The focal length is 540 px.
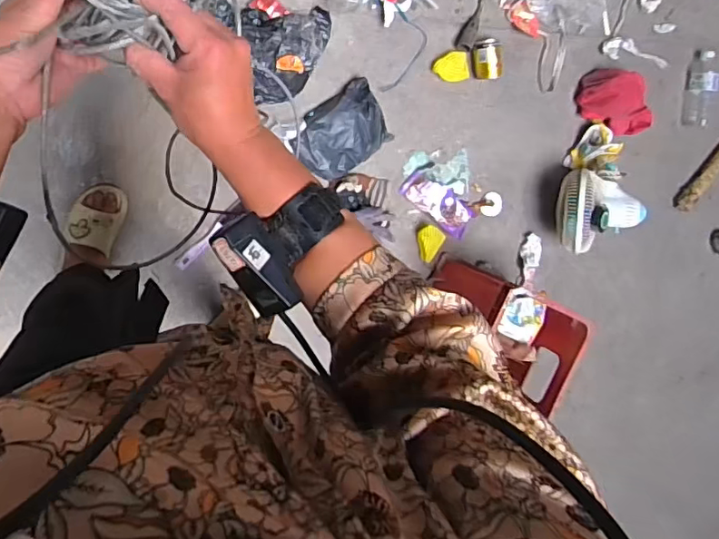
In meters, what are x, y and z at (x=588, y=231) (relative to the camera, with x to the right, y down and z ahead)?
(0.539, -0.100, 1.320)

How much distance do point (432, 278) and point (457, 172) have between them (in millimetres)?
269

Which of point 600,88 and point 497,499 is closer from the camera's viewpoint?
point 497,499

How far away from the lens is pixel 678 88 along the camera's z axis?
1.447m

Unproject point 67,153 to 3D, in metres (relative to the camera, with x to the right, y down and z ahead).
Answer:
(-0.576, -0.230, 1.011)

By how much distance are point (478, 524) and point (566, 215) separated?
118.6 centimetres

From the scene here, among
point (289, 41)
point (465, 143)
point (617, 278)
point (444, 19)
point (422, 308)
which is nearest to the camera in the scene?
point (422, 308)

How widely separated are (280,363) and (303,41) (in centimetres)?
95.0

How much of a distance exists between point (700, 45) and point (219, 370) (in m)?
1.622

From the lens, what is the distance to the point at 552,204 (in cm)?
146.6

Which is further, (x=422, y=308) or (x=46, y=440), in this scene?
(x=422, y=308)

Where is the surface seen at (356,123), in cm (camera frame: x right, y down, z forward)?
(-0.9, -32.7, 116.5)

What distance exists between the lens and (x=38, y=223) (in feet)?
3.312

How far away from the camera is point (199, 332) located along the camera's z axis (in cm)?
49.8

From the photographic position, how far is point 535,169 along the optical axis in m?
1.406

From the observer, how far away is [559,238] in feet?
4.616

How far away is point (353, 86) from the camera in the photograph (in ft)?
3.789

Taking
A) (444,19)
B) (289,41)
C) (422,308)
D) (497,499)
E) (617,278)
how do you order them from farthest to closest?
(617,278)
(444,19)
(289,41)
(422,308)
(497,499)

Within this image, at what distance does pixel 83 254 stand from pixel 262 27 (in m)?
0.577

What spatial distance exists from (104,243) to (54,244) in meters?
0.101

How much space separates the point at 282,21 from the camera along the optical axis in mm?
1059

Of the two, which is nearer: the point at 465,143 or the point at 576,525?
the point at 576,525

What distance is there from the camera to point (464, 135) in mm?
1319
